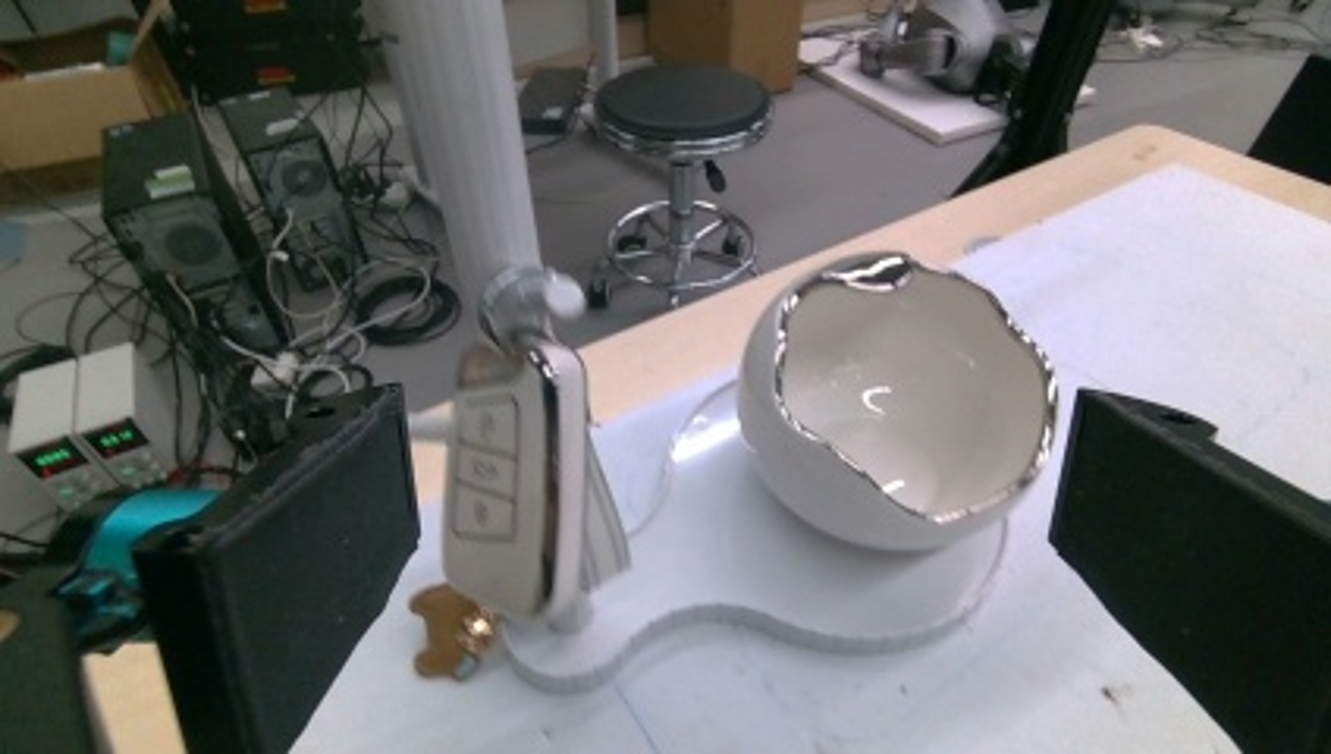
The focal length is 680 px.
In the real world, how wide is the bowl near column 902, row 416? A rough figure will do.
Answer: 12 cm
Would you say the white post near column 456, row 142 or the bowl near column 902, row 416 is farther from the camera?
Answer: the bowl
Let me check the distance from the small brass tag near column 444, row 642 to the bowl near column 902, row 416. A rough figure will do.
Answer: 24 cm
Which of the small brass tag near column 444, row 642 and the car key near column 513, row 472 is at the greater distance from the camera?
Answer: the small brass tag
